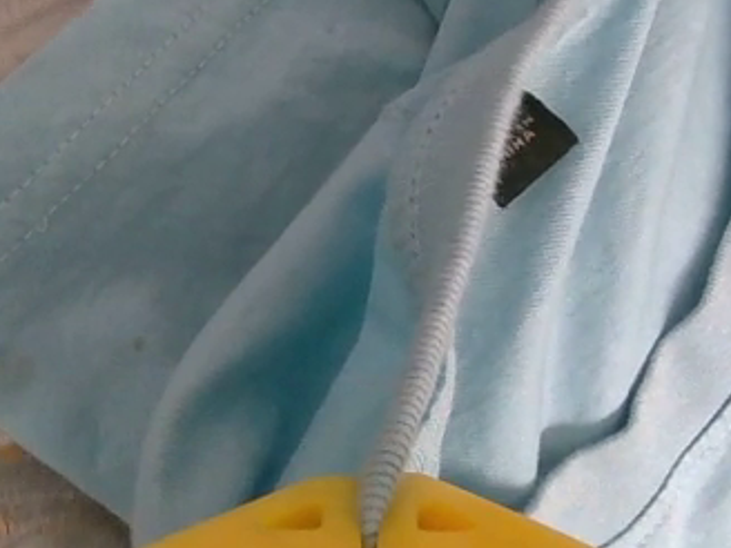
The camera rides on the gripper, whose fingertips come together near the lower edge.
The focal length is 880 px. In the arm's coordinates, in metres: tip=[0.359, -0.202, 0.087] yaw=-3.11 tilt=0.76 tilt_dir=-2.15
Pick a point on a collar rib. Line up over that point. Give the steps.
Collar rib: at (437, 333)
Where the gripper would land: (216, 467)
Offset right in the picture ≈ 0.006 m
Offset up in the picture ≈ 0.021 m
Picture right, in the arm's axes = (cos(yaw), sin(yaw)) = (cos(-3.11), sin(-3.11)) = (-1.000, -0.032)
Picture up, in the arm's axes = (-sin(yaw), cos(yaw)) = (0.032, -1.000)
Move = offset right × picture right + offset up × picture up = 0.006 × (-1.000, -0.032) + 0.021 × (0.032, -1.000) = (-0.005, -0.021) m
New position = tip + move = (0.359, -0.202) + (-0.005, -0.021) = (0.354, -0.223) m
Distance to move = √((-0.005)² + (-0.021)²) = 0.022 m
Lined up before moving (within 0.02 m)? 0.022 ≥ 0.02, so no
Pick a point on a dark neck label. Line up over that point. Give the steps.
Dark neck label: at (533, 143)
Where the gripper would land: (216, 467)
Offset right in the picture ≈ 0.038 m
Offset up in the picture ≈ 0.049 m
Picture right, in the arm's axes = (cos(yaw), sin(yaw)) = (cos(-3.11), sin(-3.11)) = (-1.000, -0.032)
Picture up, in the arm's axes = (-sin(yaw), cos(yaw)) = (0.032, -1.000)
Move = offset right × picture right + offset up × picture up = 0.038 × (-1.000, -0.032) + 0.049 × (0.032, -1.000) = (-0.036, -0.050) m
New position = tip + move = (0.359, -0.202) + (-0.036, -0.050) = (0.323, -0.252) m
Distance to move = √((-0.036)² + (-0.050)²) = 0.062 m
Lined up before moving (within 0.02 m)? 0.062 ≥ 0.02, so no
